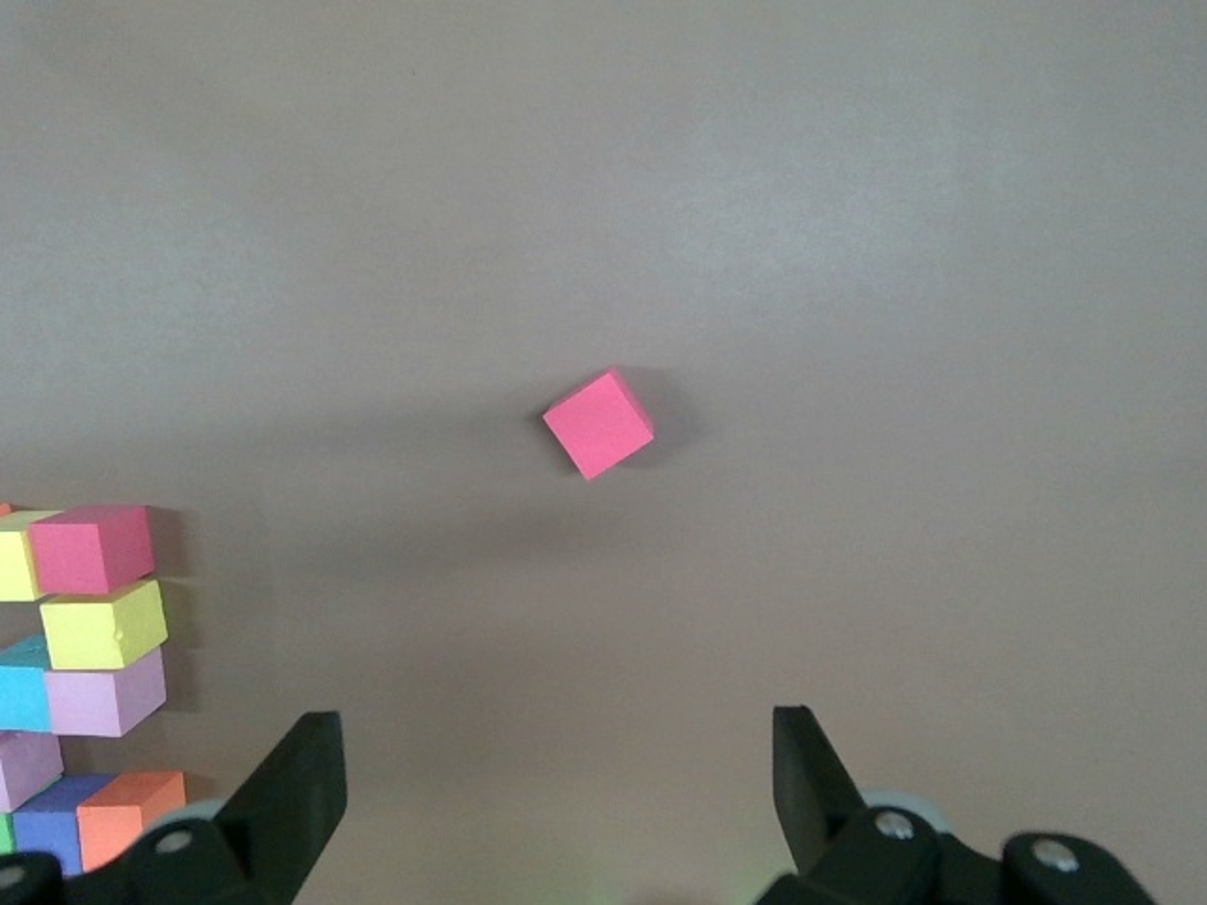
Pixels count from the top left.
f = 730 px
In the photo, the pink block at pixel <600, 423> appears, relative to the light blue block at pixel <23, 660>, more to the right.
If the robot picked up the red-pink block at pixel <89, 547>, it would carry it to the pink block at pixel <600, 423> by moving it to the right in the frame.
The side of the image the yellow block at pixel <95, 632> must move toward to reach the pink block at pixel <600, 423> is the right.
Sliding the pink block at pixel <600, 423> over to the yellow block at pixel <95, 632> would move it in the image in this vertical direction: down.
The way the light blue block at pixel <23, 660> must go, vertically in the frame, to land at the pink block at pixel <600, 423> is up.
